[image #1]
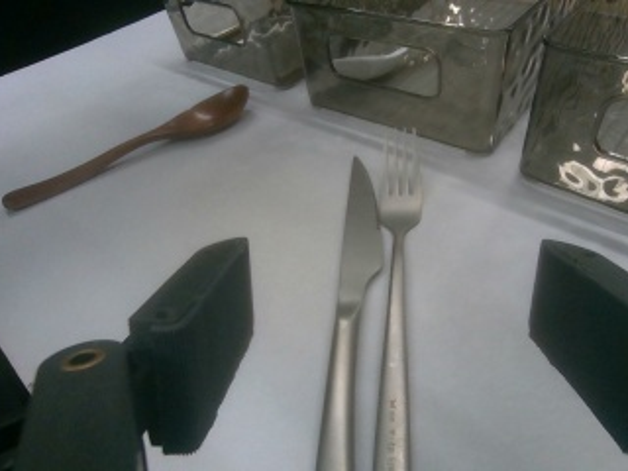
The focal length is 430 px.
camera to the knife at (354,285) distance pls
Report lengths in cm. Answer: about 20.4 cm
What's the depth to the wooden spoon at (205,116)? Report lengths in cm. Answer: about 32.3 cm
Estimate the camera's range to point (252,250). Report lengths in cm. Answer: about 23.8 cm
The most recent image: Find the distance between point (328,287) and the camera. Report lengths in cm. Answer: about 21.0 cm
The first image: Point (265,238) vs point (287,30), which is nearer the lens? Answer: point (265,238)
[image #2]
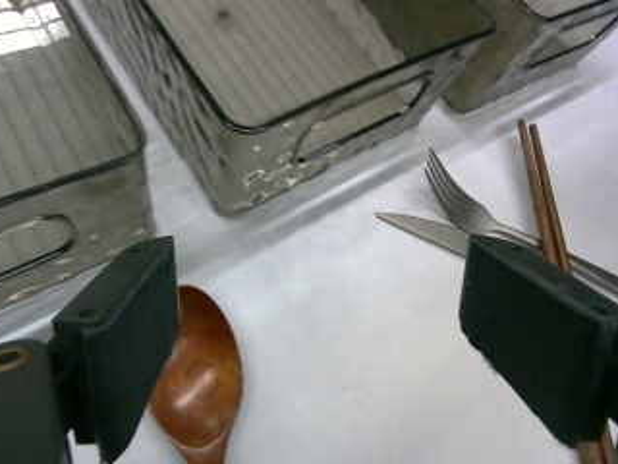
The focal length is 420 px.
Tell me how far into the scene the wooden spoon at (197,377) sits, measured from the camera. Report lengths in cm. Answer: about 17.0 cm
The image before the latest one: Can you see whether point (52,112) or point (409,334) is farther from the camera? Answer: point (52,112)
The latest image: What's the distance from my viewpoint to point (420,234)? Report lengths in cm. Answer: about 24.1 cm
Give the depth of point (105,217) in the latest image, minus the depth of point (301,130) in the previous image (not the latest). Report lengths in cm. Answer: -15.7 cm
